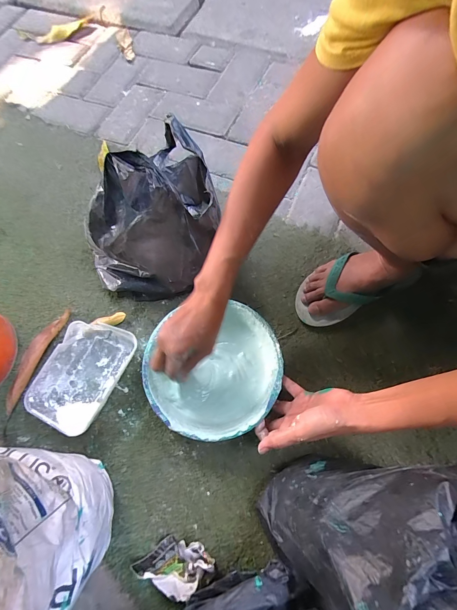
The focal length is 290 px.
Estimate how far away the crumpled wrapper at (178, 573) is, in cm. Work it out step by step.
Edge pixels: (200, 542), (156, 588)
Real size ≈ 8.2 cm
Size in the image = √((200 - 156)² + (588 - 542)²) = 64 px
Distance from the camera = focal length × real size / size in the image = 290 × 8.2 / 64 = 37.2 cm
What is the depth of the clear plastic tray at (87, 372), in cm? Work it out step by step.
Edge pixels: (112, 325), (48, 425)
Real size ≈ 19.2 cm
Size in the image = √((112 - 48)² + (425 - 325)²) = 119 px
Distance from the camera = focal length × real size / size in the image = 290 × 19.2 / 119 = 46.8 cm
